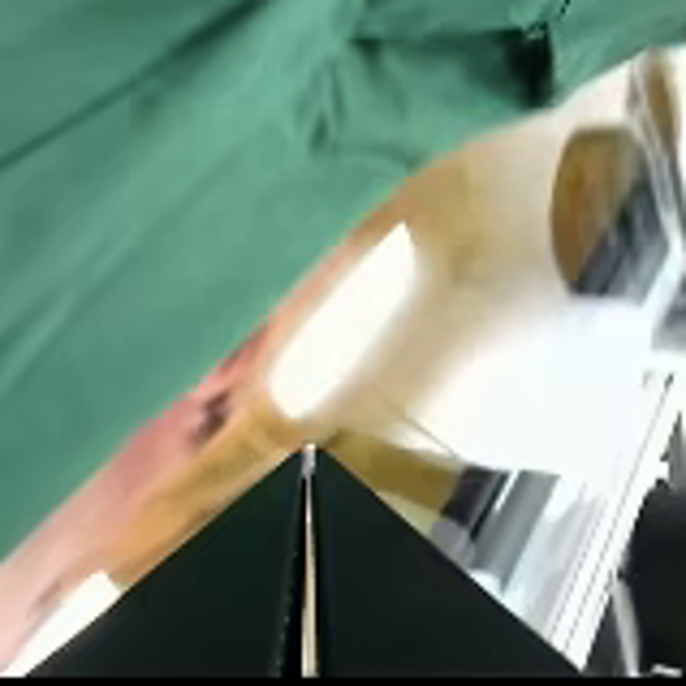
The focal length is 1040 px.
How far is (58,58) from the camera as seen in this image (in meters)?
0.28

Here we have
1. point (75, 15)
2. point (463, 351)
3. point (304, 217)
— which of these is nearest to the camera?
point (75, 15)

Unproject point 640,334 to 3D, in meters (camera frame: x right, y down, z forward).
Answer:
(0.235, -0.007, 0.828)

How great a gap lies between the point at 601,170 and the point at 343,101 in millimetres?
363

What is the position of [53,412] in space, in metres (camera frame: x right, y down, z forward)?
(-0.081, 0.020, 0.290)

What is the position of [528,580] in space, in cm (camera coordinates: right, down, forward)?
(11.4, 14.7, 64.6)

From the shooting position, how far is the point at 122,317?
31.1 centimetres

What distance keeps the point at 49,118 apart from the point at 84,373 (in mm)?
73

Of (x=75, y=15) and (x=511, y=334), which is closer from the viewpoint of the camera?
(x=75, y=15)

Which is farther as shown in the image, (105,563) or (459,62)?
(459,62)

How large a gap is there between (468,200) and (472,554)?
0.644ft

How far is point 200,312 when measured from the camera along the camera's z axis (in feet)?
1.12

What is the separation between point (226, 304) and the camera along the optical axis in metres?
0.35

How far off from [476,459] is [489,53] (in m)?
0.22

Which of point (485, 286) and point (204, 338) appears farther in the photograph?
point (485, 286)

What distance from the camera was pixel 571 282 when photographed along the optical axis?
2.238 ft

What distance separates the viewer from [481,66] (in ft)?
1.62

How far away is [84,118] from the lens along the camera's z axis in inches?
11.33

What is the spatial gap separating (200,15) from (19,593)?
18.3 centimetres

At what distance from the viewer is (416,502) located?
1.694 feet

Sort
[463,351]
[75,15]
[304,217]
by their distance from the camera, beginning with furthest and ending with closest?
[463,351], [304,217], [75,15]

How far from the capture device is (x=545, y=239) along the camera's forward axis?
0.64 metres

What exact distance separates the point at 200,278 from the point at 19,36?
0.331 ft
